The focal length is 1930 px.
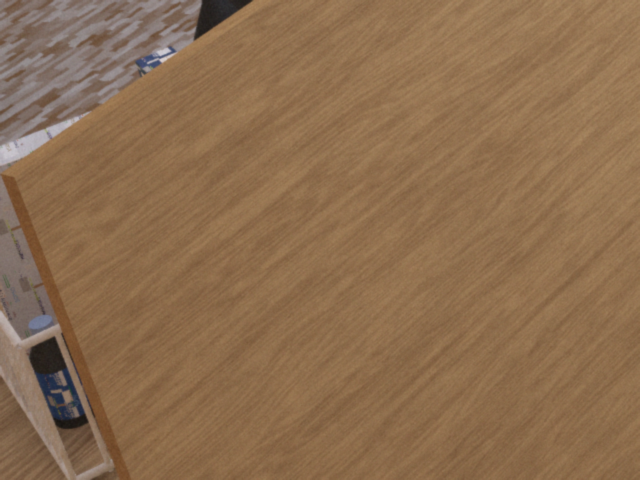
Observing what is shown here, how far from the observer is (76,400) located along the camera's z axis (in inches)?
94.18

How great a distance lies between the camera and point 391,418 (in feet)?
6.924

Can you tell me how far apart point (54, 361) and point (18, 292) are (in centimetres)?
15.9

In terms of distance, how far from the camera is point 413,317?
2.107 metres

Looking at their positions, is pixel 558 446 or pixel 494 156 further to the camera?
pixel 558 446

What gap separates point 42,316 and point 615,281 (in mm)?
706

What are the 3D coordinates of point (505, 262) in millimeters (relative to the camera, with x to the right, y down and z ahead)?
(212, 26, 2211)

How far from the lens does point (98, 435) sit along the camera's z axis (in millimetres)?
2282

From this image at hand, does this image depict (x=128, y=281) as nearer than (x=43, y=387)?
Yes

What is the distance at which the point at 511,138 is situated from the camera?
2.178 meters

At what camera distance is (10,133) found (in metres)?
5.209

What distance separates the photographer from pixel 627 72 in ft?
7.615

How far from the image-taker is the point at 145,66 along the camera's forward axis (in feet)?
8.395

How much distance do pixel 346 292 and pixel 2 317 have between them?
0.465 meters

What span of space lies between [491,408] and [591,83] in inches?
15.70

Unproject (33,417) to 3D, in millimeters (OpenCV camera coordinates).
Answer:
(-355, 220, 2399)

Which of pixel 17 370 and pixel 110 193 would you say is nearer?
pixel 110 193
